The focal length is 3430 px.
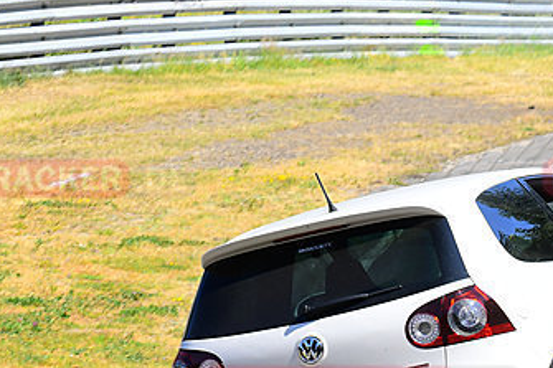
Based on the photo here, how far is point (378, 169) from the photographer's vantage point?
34926mm

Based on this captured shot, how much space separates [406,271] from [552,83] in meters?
36.5

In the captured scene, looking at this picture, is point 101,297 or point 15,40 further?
point 15,40

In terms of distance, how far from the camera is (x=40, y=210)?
31.6 meters

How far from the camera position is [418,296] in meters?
14.3

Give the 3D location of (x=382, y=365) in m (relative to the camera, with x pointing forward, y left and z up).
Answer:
(14.10, -0.43, -0.75)

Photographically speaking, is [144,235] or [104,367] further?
[144,235]

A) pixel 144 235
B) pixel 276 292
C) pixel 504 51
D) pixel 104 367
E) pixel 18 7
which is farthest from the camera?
pixel 504 51

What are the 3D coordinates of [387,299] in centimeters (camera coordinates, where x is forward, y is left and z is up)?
(1432, -46, -48)

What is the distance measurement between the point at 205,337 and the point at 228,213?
16.3 meters

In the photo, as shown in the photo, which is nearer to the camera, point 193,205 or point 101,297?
point 101,297

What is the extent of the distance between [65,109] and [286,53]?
1110cm

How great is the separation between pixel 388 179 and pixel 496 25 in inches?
1070

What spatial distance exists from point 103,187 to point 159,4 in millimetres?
16091

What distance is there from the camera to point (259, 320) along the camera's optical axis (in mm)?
14564

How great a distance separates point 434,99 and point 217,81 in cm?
358

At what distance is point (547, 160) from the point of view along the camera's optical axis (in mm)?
35351

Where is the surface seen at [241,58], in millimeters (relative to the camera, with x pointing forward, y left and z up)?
(51645, 521, 1887)

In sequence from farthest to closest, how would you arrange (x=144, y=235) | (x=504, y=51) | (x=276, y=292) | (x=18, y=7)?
(x=504, y=51) > (x=18, y=7) > (x=144, y=235) > (x=276, y=292)

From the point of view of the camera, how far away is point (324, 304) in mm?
14425

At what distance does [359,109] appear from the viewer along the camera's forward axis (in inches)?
1714

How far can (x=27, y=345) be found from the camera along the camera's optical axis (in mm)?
23024

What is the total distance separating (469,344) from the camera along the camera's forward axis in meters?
14.1
